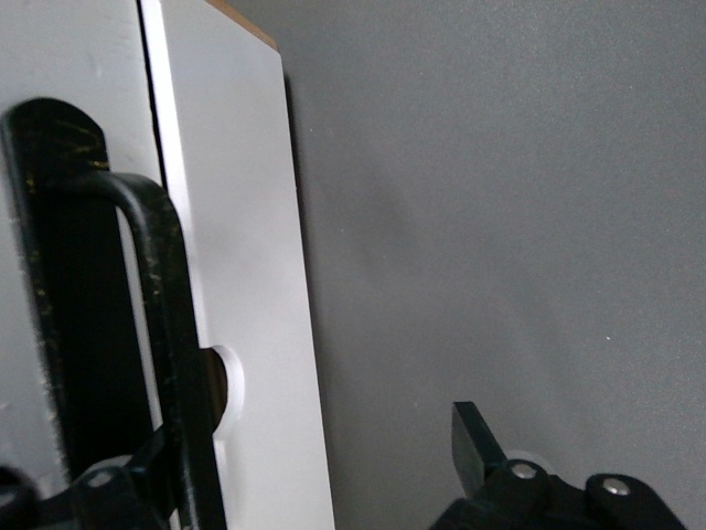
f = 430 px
point <383, 347> depth (from camera) (inches): 10.7
point <55, 466> depth estimate (inches): 4.5
measured depth of point <493, 161> (inches): 9.2
camera-to-drawer panel at <248, 287> distance (inches): 7.9
which nearer point <538, 405> vs point <239, 241>: point <239, 241>
point <285, 490> camera depth (inches): 8.8
distance from the drawer panel at <248, 287> to point <346, 373> (inches): 4.3
point <346, 373> range from camera (inches): 11.1
